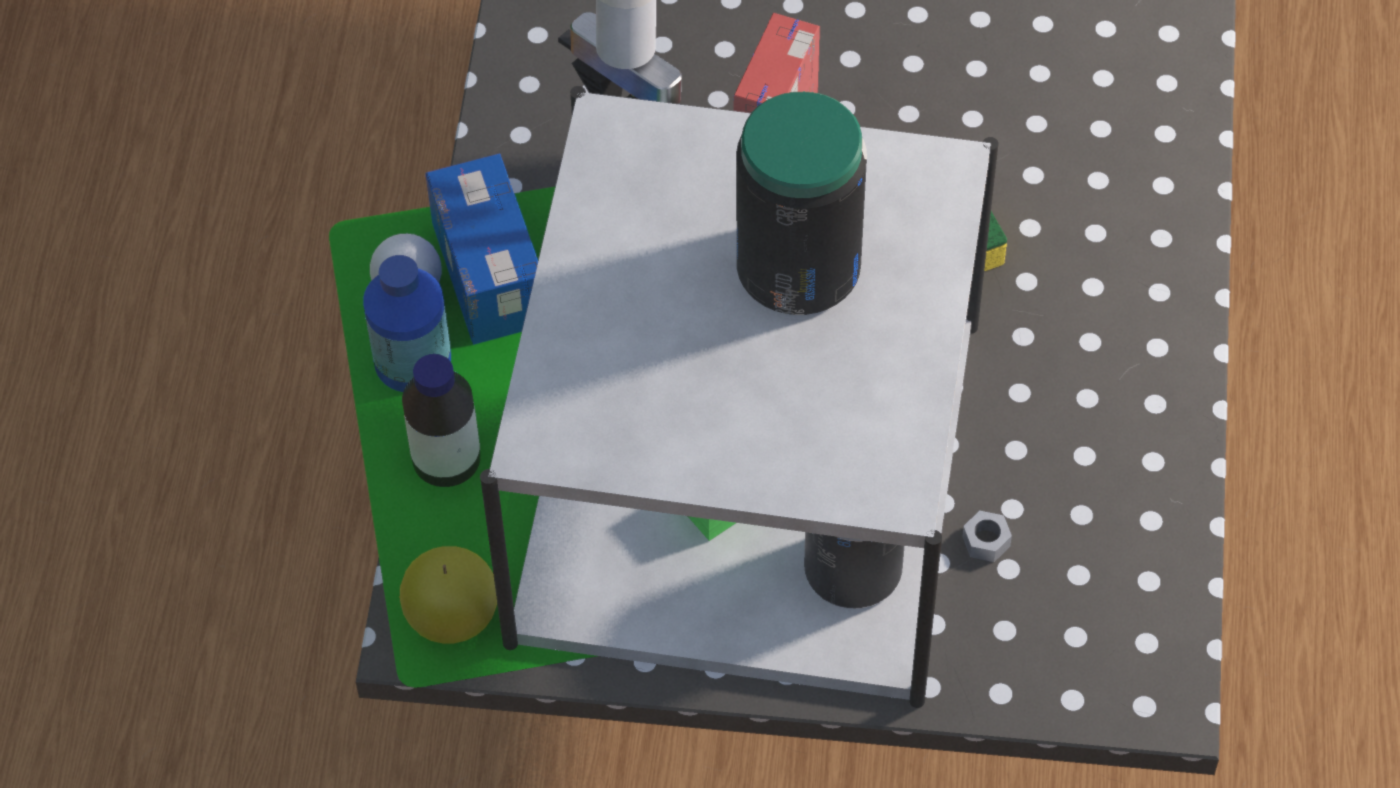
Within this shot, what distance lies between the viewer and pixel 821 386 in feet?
7.296

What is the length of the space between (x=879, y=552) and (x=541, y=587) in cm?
26.4

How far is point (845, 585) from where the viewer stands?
2.353m

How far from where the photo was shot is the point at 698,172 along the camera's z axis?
2.324 metres

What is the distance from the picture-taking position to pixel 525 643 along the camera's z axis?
7.840 ft

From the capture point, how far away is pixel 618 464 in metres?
2.192

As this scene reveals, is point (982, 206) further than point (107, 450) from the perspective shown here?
No

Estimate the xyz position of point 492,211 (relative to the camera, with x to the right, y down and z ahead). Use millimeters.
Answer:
(-163, -144, 2520)

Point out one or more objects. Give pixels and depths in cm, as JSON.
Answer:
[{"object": "box", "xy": [483, 245], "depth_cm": 250.3}, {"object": "jar", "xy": [800, 203], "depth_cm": 214.0}]

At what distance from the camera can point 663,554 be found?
7.917 feet

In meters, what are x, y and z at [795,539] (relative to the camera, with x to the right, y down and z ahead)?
(0.072, 0.110, 2.419)

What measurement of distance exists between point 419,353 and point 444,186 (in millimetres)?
148

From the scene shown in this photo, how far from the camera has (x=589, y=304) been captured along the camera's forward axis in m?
2.263

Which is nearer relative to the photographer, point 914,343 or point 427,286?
point 914,343

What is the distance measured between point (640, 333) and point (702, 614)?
0.825 ft

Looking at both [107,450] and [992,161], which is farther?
[107,450]

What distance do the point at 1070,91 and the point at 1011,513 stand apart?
412 mm

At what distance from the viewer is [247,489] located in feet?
10.967
